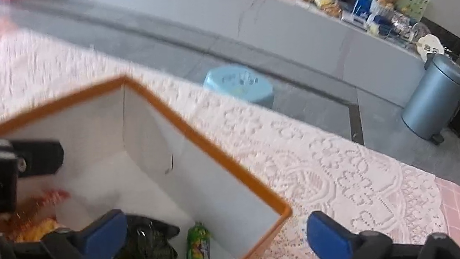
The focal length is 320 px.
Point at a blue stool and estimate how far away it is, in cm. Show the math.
Position in the image: (237, 81)
Endpoints: (208, 72), (273, 93)
Apparent size = sqrt((273 - 208)^2 + (93 - 72)^2) = 68 px
Real size ≈ 23.0 cm
Distance = focal length * real size / apparent size = 320 * 23.0 / 68 = 108.2 cm
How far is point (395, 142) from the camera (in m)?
1.28
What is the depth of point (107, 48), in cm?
136.5
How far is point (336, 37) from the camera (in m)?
1.44
